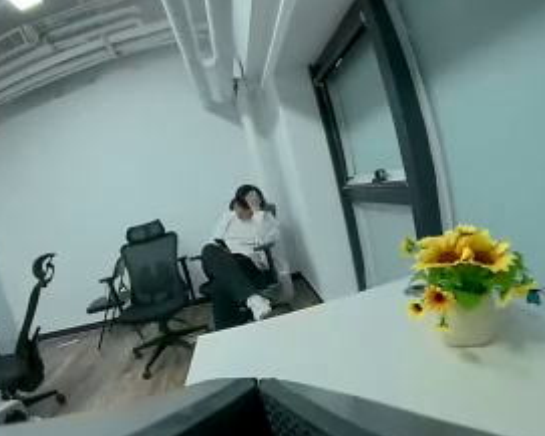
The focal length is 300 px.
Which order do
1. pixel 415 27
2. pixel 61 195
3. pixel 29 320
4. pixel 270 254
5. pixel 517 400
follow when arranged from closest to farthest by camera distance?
pixel 517 400 → pixel 415 27 → pixel 29 320 → pixel 270 254 → pixel 61 195

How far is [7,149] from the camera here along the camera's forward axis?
2.694 metres

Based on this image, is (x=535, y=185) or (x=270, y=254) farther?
(x=270, y=254)

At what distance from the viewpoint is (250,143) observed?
269.5cm

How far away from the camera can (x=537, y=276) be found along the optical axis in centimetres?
72.6

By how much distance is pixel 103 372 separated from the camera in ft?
6.980

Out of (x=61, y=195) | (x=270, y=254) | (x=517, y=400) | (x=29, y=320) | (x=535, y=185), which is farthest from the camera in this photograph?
(x=61, y=195)

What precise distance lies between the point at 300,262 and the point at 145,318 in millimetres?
1596

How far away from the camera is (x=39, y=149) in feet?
9.051

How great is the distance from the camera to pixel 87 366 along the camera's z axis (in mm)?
2258

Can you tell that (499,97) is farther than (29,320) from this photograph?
No

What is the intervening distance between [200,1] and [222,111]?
44.29 inches

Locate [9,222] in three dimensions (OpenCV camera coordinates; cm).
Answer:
(-297.4, 1.8, 274.8)

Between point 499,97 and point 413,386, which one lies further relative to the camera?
point 499,97

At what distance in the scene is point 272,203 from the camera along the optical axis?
275.2 centimetres

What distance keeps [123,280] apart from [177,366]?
3.911 ft

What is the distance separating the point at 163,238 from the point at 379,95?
206.1 cm

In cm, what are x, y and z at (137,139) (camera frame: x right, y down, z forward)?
(-138.4, -81.9, 291.0)

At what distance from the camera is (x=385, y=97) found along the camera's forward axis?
4.404 feet

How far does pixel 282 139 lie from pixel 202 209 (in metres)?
1.260

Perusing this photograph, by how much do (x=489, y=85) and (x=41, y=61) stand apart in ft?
11.238

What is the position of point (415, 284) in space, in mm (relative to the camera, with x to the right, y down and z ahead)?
(334, 153, 658)

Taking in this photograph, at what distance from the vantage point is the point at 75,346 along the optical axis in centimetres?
269.9
